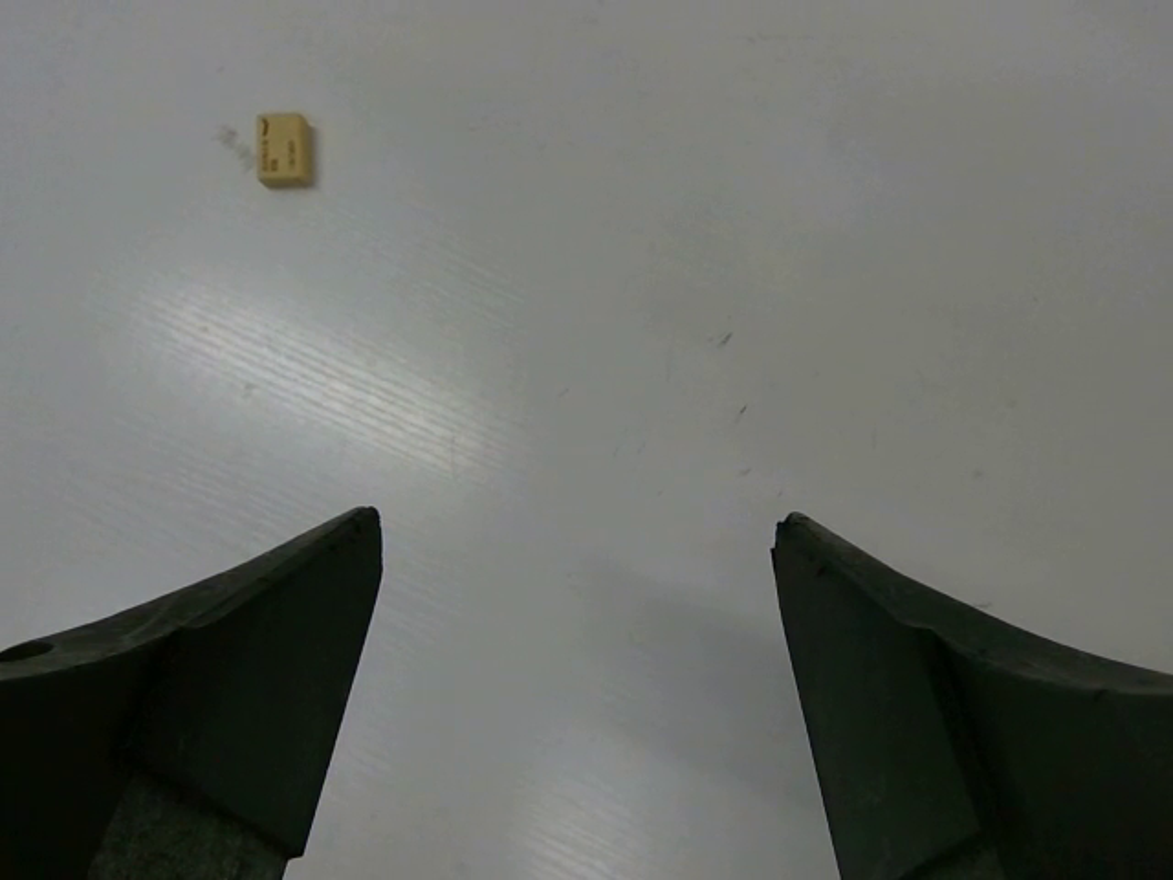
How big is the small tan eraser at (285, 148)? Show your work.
Real span ≈ 3.5 cm
Opposite edges: (285, 114), (285, 186)
Span in pixels = 186 − 114 = 72 px
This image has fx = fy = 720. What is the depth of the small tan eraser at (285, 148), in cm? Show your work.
Distance = focal length × real span / span in pixels = 720 × 3.5 / 72 = 35.0 cm
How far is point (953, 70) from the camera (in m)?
0.371
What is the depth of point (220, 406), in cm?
34.6
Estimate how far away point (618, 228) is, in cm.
35.9
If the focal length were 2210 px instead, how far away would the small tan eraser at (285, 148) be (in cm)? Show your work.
Distance = focal length × real span / span in pixels = 2210 × 3.5 / 72 = 107.4 cm
